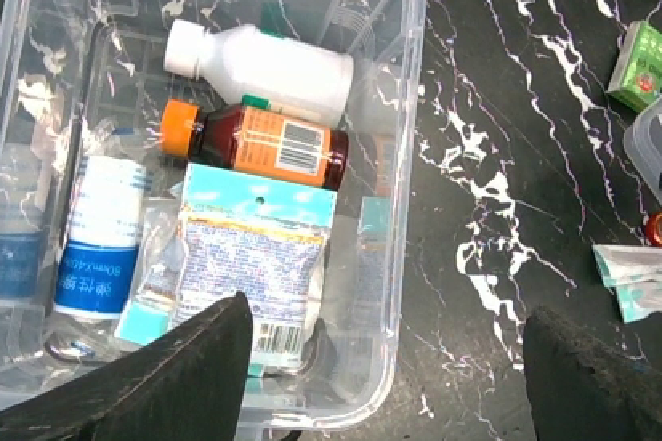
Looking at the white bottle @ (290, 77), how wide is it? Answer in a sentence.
The estimated width of the white bottle @ (290, 77) is 38 mm.
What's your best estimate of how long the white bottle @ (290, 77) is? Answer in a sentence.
Physically, the white bottle @ (290, 77) is about 100 mm in length.
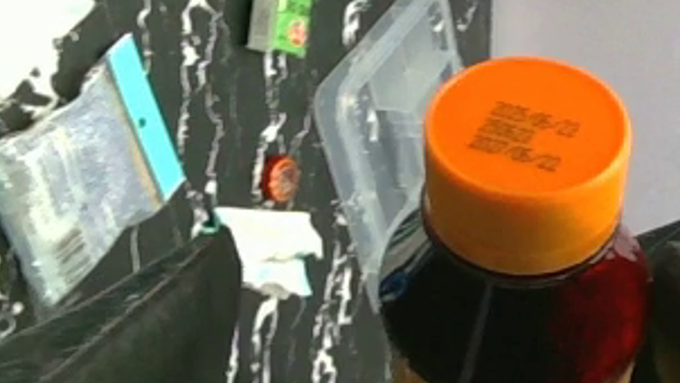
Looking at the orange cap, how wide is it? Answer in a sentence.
The estimated width of the orange cap is 26 mm.
